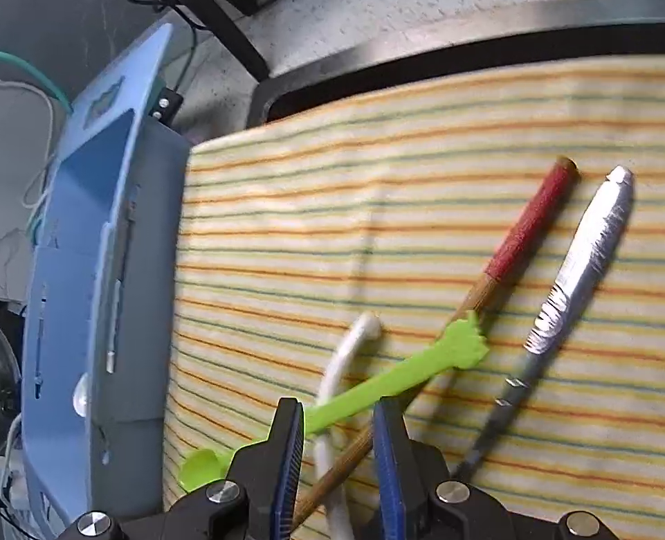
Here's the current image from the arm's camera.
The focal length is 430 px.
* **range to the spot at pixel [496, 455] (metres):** 0.118
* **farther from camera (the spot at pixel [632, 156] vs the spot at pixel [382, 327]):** spot at pixel [382, 327]
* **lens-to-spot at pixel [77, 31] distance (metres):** 0.354
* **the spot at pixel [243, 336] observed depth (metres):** 0.193
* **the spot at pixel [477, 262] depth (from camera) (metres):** 0.134
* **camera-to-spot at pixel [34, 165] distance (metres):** 0.479
